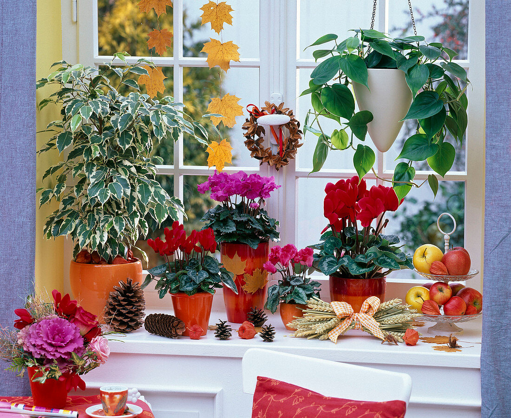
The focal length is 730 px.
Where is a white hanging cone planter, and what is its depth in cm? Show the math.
Pixel: (383, 103)
Edges: (383, 69), (384, 151)
Size in pixels = sqrt((384 - 383)**2 + (151 - 69)**2) = 82 px
Actual size ~ 21.9 cm
Depth = focal length * actual size / size in pixels = 730 * 21.9 / 82 = 195.0 cm
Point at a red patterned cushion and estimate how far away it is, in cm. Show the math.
Pixel: (315, 403)
Edges: (255, 397), (403, 413)
Size in pixels = sqrt((403 - 255)**2 + (413 - 397)**2) = 149 px
Actual size ~ 33.8 cm
Depth = focal length * actual size / size in pixels = 730 * 33.8 / 149 = 165.6 cm
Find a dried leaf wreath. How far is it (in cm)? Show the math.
Pixel: (260, 132)
Edges: (252, 104), (287, 163)
Size in pixels = sqrt((287 - 252)**2 + (163 - 104)**2) = 69 px
Actual size ~ 21.4 cm
Depth = focal length * actual size / size in pixels = 730 * 21.4 / 69 = 226.4 cm
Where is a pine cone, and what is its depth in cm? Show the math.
Pixel: (125, 307)
Edges: (121, 332), (131, 279)
Size in pixels = sqrt((131 - 121)**2 + (332 - 279)**2) = 54 px
Actual size ~ 15.7 cm
Depth = focal length * actual size / size in pixels = 730 * 15.7 / 54 = 212.2 cm
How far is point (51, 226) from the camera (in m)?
2.120
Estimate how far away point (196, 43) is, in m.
2.367
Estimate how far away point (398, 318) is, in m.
2.034
